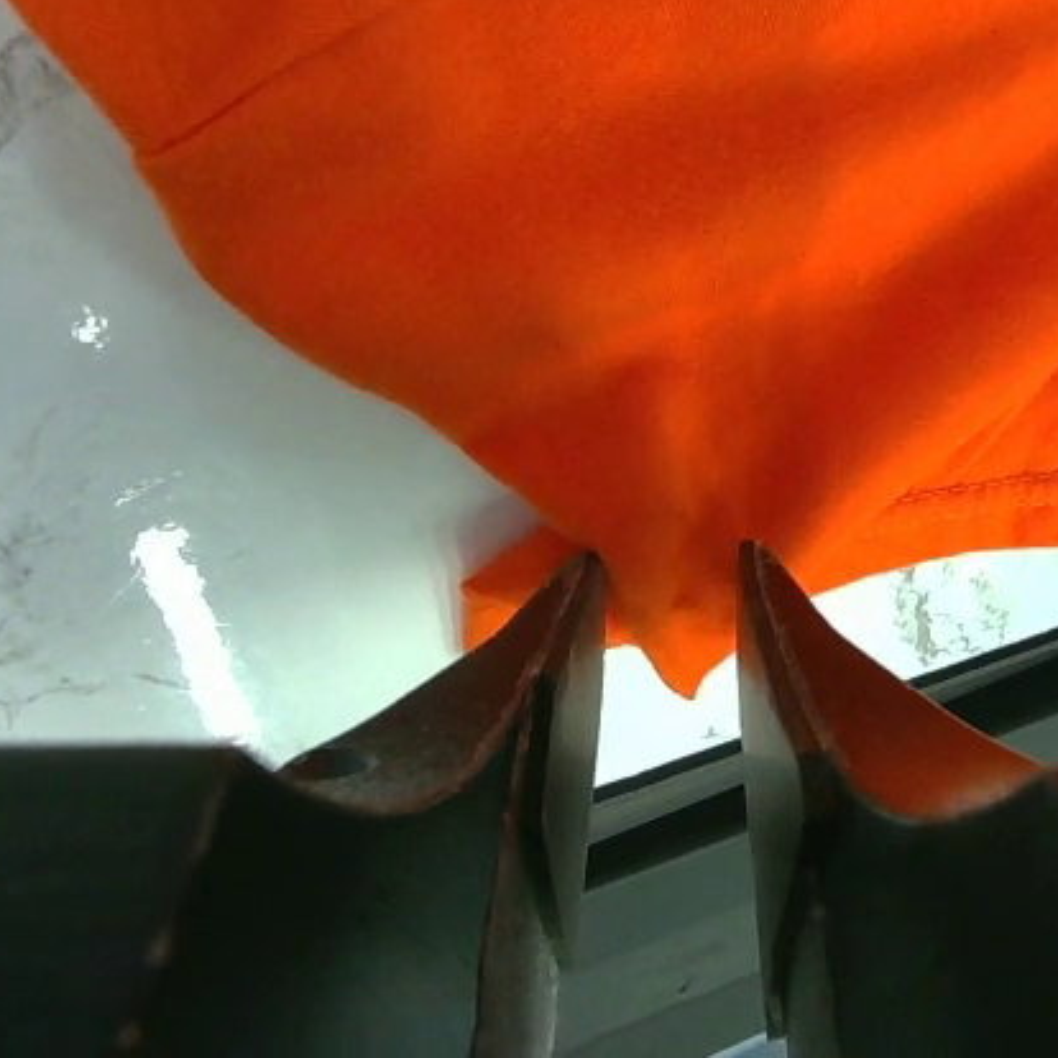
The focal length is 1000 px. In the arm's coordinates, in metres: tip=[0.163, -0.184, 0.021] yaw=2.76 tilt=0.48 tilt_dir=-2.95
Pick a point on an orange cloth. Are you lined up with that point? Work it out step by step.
Orange cloth: pixel (842, 200)
Going straight down, the gripper lands at: (642, 536)
Gap right in the picture: about 0.031 m
Gap up in the picture: about 0.049 m
Picture right, in the arm's axes = (cos(yaw), sin(yaw)) = (cos(2.76), sin(2.76)) = (-0.928, 0.372)
Picture up, in the arm's axes = (-sin(yaw), cos(yaw)) = (-0.372, -0.928)
Move = gap right * picture right + gap up * picture up = 0.031 * (-0.928, 0.372) + 0.049 * (-0.372, -0.928) = (-0.047, -0.034) m
Target = tip + move = (0.163, -0.184) + (-0.047, -0.034) = (0.116, -0.218) m
Length of the move = sqrt((-0.047)^2 + (-0.034)^2) = 0.058 m
Lined up (within 0.02 m)? 0.058 >= 0.02, so no
